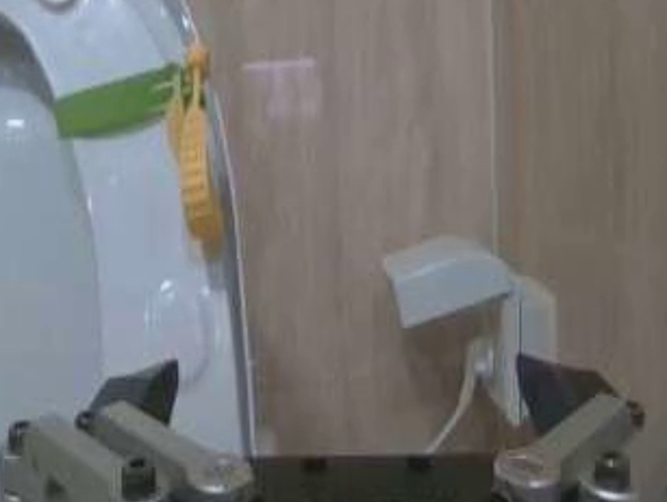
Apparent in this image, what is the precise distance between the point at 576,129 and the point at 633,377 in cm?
15.5

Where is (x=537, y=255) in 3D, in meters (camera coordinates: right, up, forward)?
(0.189, -0.002, 0.659)

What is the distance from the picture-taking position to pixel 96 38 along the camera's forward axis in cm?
44.4

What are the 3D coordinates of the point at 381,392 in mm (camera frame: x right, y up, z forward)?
(52, -111, 769)

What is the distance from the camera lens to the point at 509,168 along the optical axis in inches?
28.18

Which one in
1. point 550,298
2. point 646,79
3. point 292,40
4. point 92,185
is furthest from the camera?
point 292,40

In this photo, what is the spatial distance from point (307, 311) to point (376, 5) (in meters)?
0.254

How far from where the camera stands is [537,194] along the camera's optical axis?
653 mm

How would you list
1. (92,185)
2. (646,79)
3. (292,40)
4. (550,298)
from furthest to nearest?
1. (292,40)
2. (550,298)
3. (646,79)
4. (92,185)

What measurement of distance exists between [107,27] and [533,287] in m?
0.398

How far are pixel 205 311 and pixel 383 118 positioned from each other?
38.0 cm

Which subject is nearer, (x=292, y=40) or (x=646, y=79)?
(x=646, y=79)

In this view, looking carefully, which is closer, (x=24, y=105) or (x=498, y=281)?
(x=24, y=105)

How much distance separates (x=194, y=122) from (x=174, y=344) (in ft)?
0.315

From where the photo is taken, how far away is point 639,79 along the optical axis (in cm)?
48.2

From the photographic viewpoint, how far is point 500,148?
740 mm

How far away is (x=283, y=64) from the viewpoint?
73.4 centimetres

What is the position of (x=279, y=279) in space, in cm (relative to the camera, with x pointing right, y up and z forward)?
(-5.7, -2.1, 75.6)

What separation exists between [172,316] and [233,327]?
0.117 ft

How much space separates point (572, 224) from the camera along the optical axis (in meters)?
0.588

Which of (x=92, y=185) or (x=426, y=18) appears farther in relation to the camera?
(x=426, y=18)

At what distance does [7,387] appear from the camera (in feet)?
1.547

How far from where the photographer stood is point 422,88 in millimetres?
748
